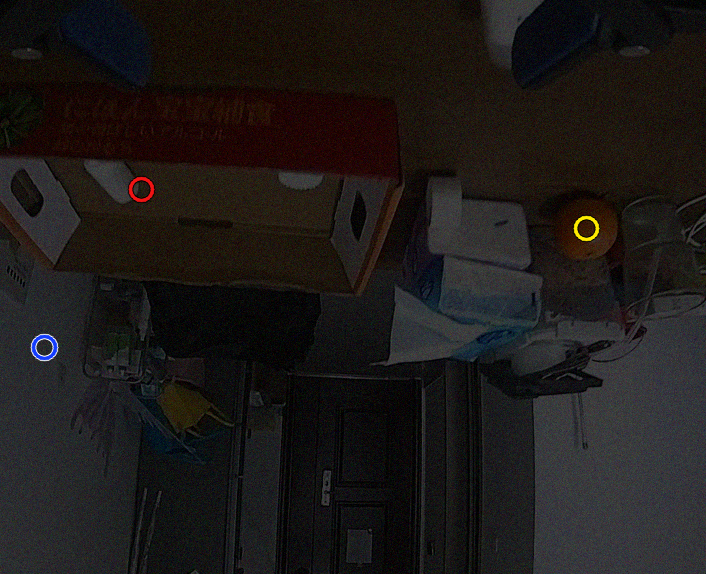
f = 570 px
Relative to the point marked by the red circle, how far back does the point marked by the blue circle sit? 3.7 feet.
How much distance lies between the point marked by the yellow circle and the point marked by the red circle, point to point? 1.4 feet.
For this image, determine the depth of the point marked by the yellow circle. 1.6 feet.
